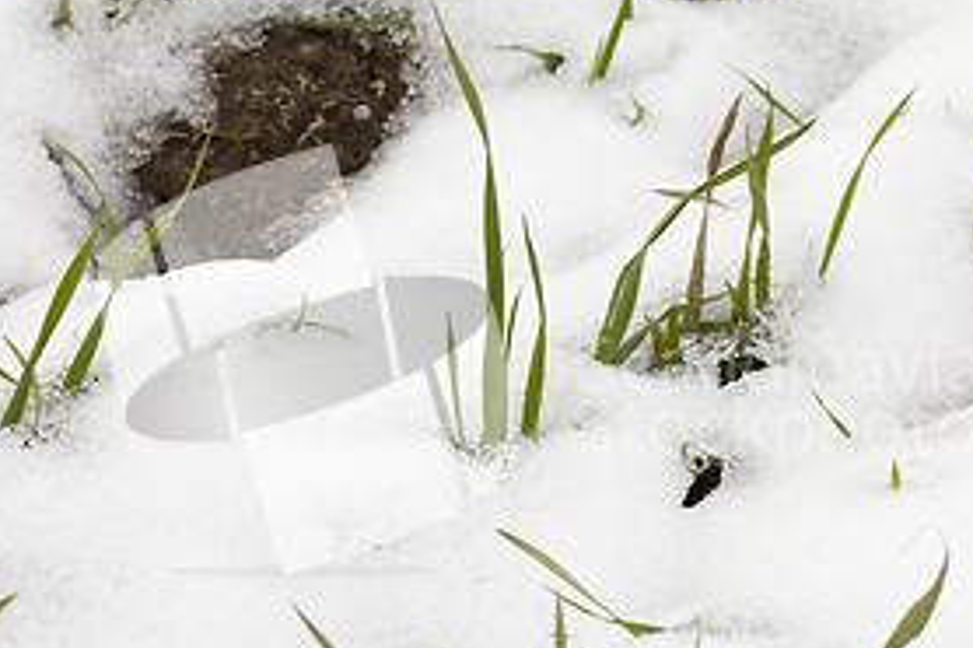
- range to the clump of grass at (498,295): 41.2 cm
- measured distance the point at (680,425) to the clump of grass at (498,295): 6.9 cm
- camera-to-point at (197,583) distance: 41.3 cm
- depth reading for the point at (680,425): 44.3 cm
- measured depth of the point at (54,471): 43.2 cm
- depth at the point at (152,316): 47.9 cm
